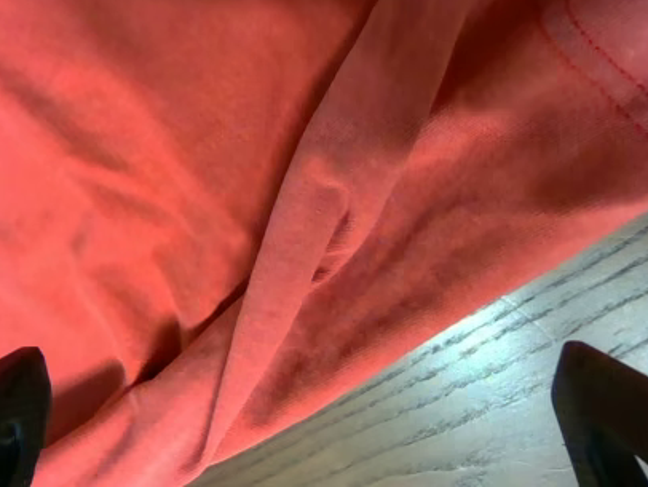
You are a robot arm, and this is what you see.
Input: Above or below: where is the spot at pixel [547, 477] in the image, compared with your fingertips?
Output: Below.
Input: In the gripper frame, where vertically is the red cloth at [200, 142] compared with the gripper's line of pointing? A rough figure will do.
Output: Up 2cm.
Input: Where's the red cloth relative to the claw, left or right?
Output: Left.
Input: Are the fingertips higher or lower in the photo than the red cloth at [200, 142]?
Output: Lower.
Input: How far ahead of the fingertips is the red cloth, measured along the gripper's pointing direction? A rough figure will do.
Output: 8cm.
